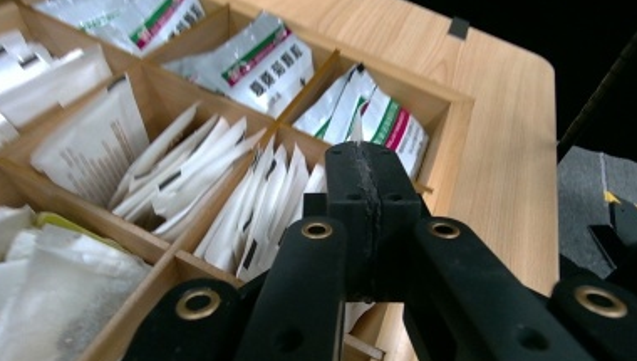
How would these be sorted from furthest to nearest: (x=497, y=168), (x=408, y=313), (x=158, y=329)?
(x=497, y=168), (x=408, y=313), (x=158, y=329)

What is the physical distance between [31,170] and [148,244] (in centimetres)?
5.6

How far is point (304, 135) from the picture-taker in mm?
154

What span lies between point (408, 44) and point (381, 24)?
0.04 meters

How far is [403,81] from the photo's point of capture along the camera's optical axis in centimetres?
19.6

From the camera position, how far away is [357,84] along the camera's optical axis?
0.19 meters

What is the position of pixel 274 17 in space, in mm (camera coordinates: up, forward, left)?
(89, 201, 24)

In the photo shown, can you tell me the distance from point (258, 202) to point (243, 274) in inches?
1.08

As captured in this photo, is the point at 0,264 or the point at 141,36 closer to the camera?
the point at 0,264

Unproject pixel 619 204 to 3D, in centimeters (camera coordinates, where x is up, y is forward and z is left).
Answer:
(-8.2, 121.8, -104.8)

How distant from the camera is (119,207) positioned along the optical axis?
0.443 feet

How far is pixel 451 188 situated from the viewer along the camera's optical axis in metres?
0.15

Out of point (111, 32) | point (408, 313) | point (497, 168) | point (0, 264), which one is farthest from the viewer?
point (497, 168)

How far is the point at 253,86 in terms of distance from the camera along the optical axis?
6.92 inches

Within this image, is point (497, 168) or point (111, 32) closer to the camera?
point (111, 32)

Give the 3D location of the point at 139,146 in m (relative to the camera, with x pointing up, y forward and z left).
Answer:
(0.016, 0.177, 0.085)

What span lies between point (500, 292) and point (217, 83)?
0.14 meters

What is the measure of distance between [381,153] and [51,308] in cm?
10.7

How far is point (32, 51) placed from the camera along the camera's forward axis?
0.587ft

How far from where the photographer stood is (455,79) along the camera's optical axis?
343 mm

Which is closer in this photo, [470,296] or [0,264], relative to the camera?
[470,296]

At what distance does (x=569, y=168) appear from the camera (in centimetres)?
132.6

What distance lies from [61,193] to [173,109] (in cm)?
6.9
